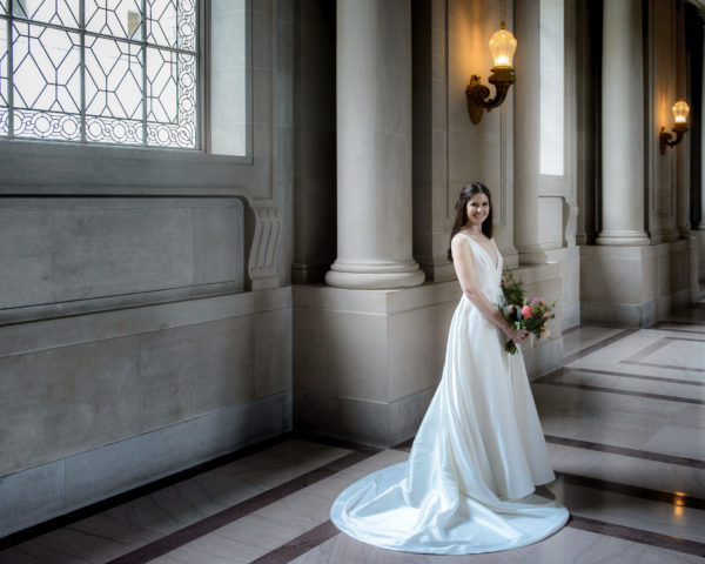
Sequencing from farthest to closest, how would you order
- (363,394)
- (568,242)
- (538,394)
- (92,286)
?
(568,242), (538,394), (363,394), (92,286)

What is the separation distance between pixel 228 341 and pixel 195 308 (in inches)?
18.2

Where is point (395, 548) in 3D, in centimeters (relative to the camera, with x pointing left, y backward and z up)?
(-24, -450, -149)

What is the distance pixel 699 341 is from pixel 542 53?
193 inches

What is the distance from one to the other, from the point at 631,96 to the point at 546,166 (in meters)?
2.00

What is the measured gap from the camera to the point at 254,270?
258 inches

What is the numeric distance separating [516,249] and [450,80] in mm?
2473

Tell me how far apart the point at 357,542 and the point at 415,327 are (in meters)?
2.47

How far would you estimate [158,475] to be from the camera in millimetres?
5699

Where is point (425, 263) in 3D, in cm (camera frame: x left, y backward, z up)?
(-67, -736, 17)

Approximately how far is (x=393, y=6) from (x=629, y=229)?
7.98 meters

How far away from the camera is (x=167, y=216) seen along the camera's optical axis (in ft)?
19.0

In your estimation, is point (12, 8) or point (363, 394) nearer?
point (12, 8)

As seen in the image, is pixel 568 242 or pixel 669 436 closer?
pixel 669 436

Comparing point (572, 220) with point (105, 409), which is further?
point (572, 220)

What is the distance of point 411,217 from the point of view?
7207mm

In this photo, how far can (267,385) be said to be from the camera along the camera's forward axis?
263 inches

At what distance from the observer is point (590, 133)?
44.3 ft

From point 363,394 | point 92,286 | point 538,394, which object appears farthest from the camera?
point 538,394

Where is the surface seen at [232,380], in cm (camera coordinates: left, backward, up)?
(95, -633, -77)

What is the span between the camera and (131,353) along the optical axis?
5.47 m

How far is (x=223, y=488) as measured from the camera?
218 inches

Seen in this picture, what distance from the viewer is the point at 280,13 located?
265 inches
